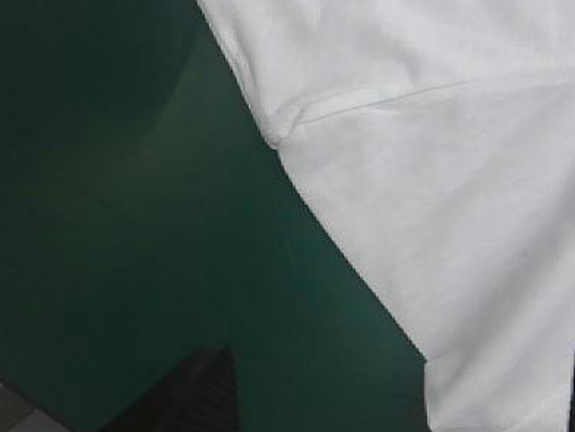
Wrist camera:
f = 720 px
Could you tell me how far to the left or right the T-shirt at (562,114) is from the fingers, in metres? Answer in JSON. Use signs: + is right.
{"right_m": 0.068}
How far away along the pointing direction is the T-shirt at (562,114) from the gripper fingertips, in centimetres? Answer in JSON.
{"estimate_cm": 18.7}
